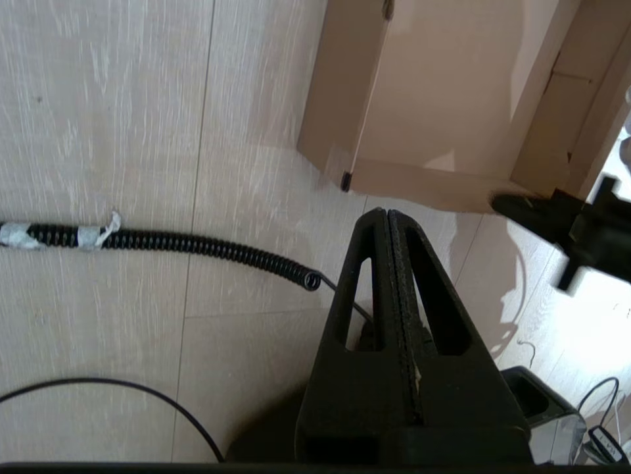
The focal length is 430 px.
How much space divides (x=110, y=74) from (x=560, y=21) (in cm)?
51.5

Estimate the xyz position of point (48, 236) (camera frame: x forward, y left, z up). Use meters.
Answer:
(0.414, 0.246, 0.000)

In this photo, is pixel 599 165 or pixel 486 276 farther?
pixel 486 276

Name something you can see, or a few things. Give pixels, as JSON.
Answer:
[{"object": "black coiled cable", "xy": [125, 239]}]

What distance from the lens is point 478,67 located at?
50.3 cm

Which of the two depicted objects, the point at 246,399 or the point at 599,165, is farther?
the point at 246,399

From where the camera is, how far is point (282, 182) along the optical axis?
49.1cm

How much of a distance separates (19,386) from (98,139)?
0.977 feet

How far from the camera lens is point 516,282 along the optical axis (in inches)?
28.58

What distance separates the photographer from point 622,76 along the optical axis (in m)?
0.459

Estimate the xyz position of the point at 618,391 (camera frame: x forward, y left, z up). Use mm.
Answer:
(1113, -841, -428)

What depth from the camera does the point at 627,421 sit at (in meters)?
1.251

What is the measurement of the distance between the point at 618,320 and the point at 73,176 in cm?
108.3

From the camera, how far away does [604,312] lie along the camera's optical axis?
34.76 inches

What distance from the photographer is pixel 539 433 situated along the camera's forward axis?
453mm

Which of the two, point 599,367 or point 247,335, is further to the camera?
point 599,367

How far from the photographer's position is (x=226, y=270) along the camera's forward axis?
51.8 cm

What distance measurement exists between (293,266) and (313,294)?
133 mm
